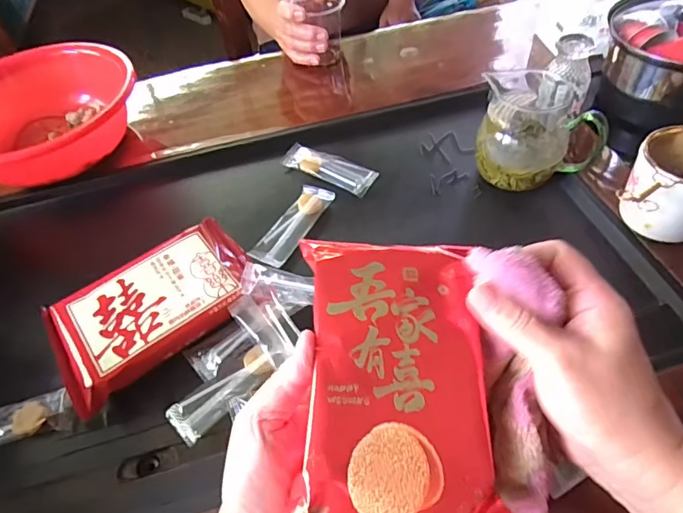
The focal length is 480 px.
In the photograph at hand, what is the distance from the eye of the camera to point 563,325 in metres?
0.252

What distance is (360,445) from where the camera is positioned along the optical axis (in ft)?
0.779

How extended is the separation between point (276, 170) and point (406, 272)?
1.062 ft

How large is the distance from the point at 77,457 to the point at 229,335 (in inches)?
5.64

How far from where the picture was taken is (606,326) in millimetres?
244

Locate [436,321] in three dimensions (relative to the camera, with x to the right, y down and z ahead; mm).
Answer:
(53, 36, 266)

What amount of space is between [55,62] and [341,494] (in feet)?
1.979

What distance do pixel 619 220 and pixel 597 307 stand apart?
236 millimetres

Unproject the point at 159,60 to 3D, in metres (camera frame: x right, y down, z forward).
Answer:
(-0.947, -1.016, 2.491)

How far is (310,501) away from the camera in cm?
23.0

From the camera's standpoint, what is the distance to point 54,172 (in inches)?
20.91

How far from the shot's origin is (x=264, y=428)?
24.9 cm

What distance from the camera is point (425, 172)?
532 mm

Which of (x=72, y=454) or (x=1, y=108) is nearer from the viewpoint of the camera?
(x=72, y=454)

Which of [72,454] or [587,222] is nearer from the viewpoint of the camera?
[72,454]

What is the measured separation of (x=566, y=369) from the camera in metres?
0.235

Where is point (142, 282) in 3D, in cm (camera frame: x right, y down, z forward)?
(-17.5, 2.3, 42.0)

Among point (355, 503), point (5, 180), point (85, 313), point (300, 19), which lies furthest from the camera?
point (300, 19)

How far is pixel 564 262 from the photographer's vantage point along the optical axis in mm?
268

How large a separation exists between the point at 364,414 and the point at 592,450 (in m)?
0.114

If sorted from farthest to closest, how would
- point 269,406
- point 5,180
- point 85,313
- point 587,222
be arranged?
point 5,180, point 587,222, point 85,313, point 269,406

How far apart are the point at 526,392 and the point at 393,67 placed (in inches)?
20.54

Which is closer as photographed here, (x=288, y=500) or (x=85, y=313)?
(x=288, y=500)
